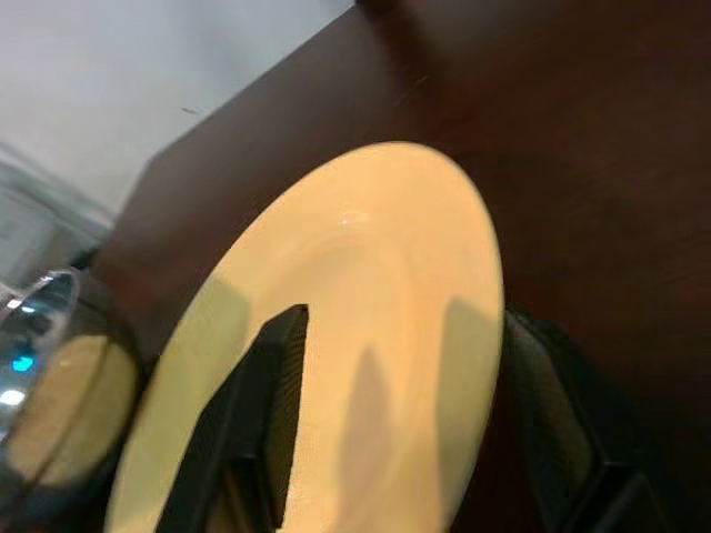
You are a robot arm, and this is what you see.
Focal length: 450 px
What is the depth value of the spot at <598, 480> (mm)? Roughly 65mm
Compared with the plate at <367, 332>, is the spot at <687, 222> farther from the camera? No
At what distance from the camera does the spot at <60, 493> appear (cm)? Roughly 21.4cm
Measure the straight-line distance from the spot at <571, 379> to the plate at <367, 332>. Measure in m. Roughly 0.100m
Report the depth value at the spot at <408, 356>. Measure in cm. Roughly 14.6cm
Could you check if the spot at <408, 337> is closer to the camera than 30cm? Yes
